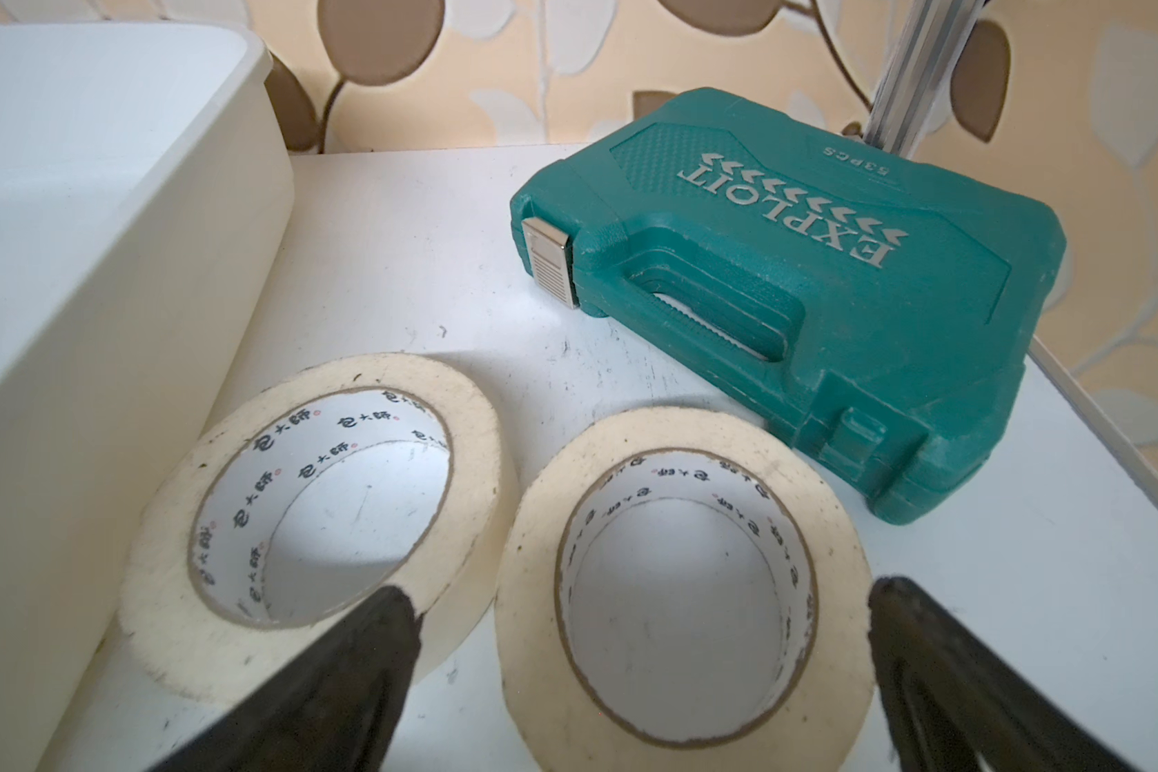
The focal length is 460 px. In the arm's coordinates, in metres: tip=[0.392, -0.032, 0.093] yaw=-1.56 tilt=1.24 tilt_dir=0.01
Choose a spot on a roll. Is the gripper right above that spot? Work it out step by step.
Roll: pixel (682, 592)
Going straight down, the gripper lands at: (630, 697)
Error right in the picture ≈ 0.019 m
Error up in the picture ≈ 0.031 m
Picture right, in the arm's axes = (cos(yaw), sin(yaw)) = (cos(-1.56), sin(-1.56)) = (0.011, -1.000)
Picture up, in the arm's axes = (-sin(yaw), cos(yaw)) = (1.000, 0.011)
Move = error right × picture right + error up × picture up = 0.019 × (0.011, -1.000) + 0.031 × (1.000, 0.011) = (0.031, -0.019) m
New position = tip + move = (0.392, -0.032) + (0.031, -0.019) = (0.423, -0.051) m
Distance to move = √(0.031² + (-0.019)²) = 0.036 m
Lined up (within 0.02 m)? 0.036 ≥ 0.02, so no
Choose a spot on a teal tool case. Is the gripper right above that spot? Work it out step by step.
Teal tool case: pixel (866, 273)
Going straight down, the gripper lands at: (630, 697)
Error right in the picture ≈ 0.104 m
Error up in the picture ≈ 0.141 m
Picture right, in the arm's axes = (cos(yaw), sin(yaw)) = (cos(-1.56), sin(-1.56)) = (0.011, -1.000)
Picture up, in the arm's axes = (-sin(yaw), cos(yaw)) = (1.000, 0.011)
Move = error right × picture right + error up × picture up = 0.104 × (0.011, -1.000) + 0.141 × (1.000, 0.011) = (0.142, -0.102) m
New position = tip + move = (0.392, -0.032) + (0.142, -0.102) = (0.534, -0.134) m
Distance to move = √(0.142² + (-0.102)²) = 0.175 m
Lined up (within 0.02 m)? 0.175 ≥ 0.02, so no
